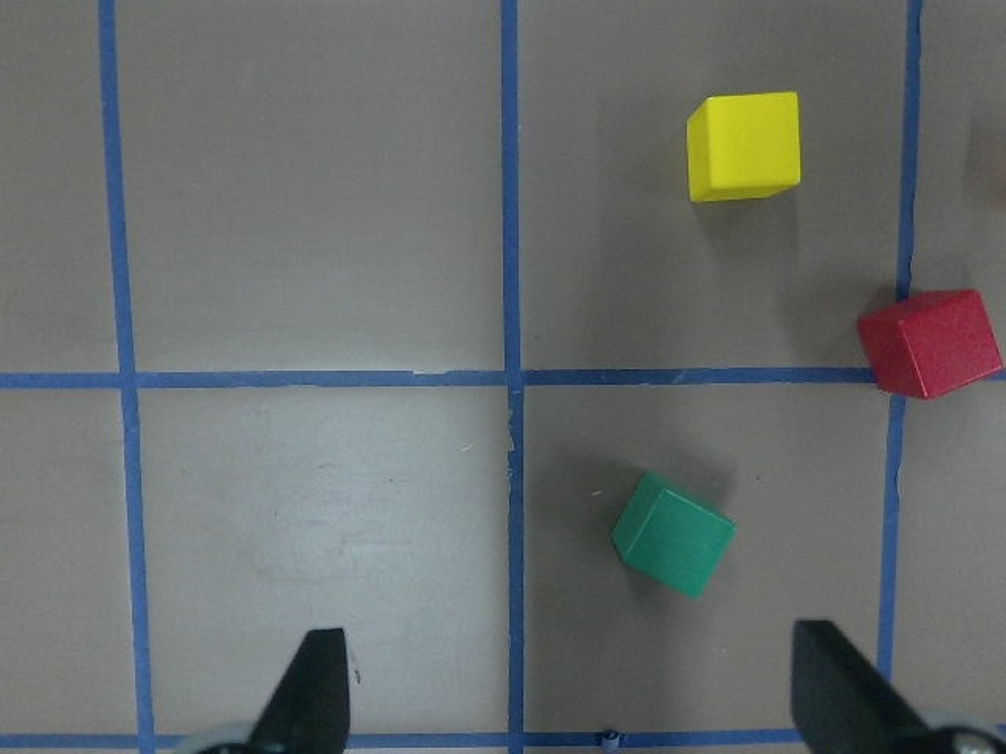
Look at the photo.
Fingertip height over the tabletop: 29.8 cm
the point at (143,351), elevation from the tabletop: 0.0 cm
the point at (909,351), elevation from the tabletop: 4.9 cm
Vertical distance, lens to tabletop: 45.1 cm
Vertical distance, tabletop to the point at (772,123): 4.9 cm
